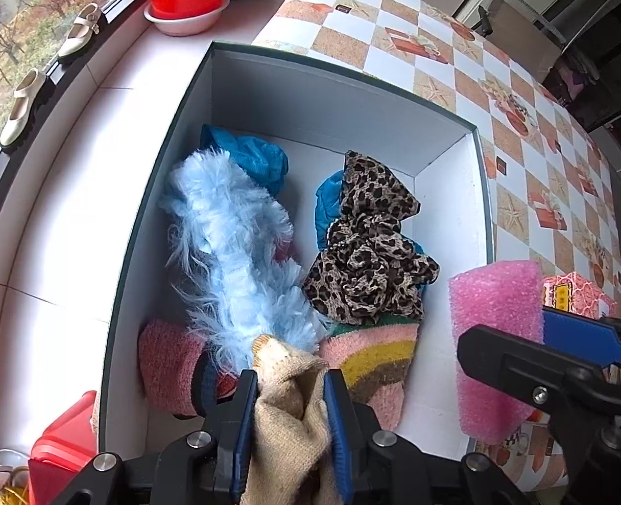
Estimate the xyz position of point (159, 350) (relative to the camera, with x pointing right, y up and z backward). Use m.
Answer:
(-0.084, -0.053, -0.153)

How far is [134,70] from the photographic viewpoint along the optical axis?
0.859 meters

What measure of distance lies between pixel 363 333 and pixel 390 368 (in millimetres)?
30

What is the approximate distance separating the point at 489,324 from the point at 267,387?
0.267 feet

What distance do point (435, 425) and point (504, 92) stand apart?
1.690 feet

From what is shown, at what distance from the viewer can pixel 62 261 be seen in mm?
661

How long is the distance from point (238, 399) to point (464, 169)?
0.224 metres

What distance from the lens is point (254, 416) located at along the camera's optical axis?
3.35 inches

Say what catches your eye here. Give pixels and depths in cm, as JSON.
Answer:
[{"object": "beige knit cloth", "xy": [293, 463], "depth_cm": 7.2}, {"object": "pink foam block", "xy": [495, 320], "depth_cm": 9.4}, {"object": "white box", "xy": [329, 100], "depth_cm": 21.6}, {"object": "leopard-print fabric", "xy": [369, 244], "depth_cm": 19.0}]

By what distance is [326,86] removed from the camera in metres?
0.201

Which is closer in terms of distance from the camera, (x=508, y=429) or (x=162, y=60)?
(x=508, y=429)

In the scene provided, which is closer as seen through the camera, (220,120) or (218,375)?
(218,375)

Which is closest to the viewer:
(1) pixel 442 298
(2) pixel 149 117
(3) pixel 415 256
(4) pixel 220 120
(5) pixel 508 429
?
(5) pixel 508 429

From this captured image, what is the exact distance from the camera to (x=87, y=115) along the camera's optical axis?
0.779 meters

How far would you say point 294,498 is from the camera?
0.072m

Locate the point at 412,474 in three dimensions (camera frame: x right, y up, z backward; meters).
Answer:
(0.026, -0.051, -0.058)

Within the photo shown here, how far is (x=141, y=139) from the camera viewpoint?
0.805 meters

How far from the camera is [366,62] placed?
0.328m
